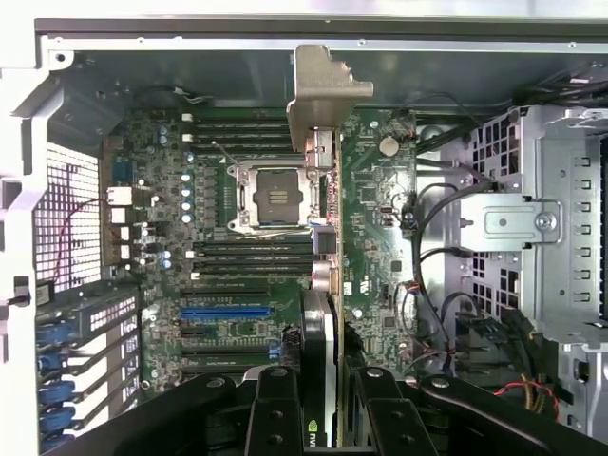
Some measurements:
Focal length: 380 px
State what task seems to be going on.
A gripper seems to be installing or removing an expansion card in an open computer case.

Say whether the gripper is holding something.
Yes, it is.

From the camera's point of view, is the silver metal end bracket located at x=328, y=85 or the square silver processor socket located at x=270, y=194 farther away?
The square silver processor socket, I'd say.

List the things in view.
In view are an open computer case, a green motherboard with a processor socket and slots, a card with a metal bracket, cables, metal drive bays and black gripper fingers.

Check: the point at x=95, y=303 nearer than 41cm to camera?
Yes.

